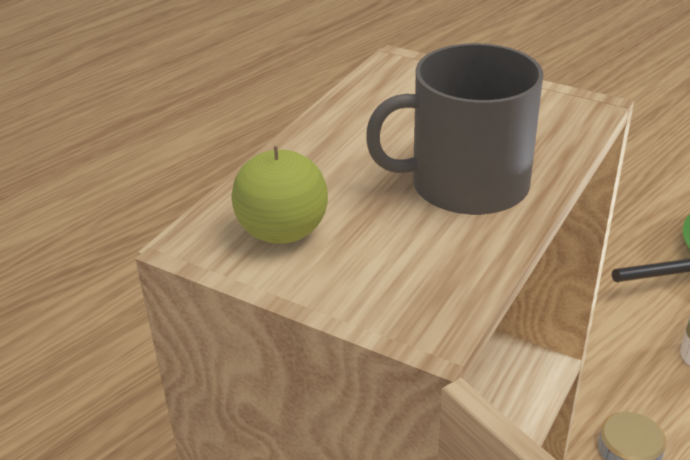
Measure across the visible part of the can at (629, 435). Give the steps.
Real size ≈ 8.6 cm
Endpoints: (599, 435), (665, 435)
Size in the image = 665 - 599 = 66 px
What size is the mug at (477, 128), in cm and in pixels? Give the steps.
Real size ≈ 11.5 cm
Endpoints: (371, 116), (535, 136)
Size in the image = sqrt((535 - 371)^2 + (136 - 116)^2) = 165 px
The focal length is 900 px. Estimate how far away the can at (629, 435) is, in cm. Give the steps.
Depth = focal length * real size / size in the image = 900 * 8.6 / 66 = 117.3 cm
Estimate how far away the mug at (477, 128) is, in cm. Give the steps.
Depth = focal length * real size / size in the image = 900 * 11.5 / 165 = 62.7 cm
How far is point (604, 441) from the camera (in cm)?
119.9
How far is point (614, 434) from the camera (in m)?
1.203
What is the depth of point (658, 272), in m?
1.434
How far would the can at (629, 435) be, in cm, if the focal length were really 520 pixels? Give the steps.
Depth = focal length * real size / size in the image = 520 * 8.6 / 66 = 67.8 cm
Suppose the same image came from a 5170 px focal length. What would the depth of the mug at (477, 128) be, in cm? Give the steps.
Depth = focal length * real size / size in the image = 5170 * 11.5 / 165 = 360.3 cm
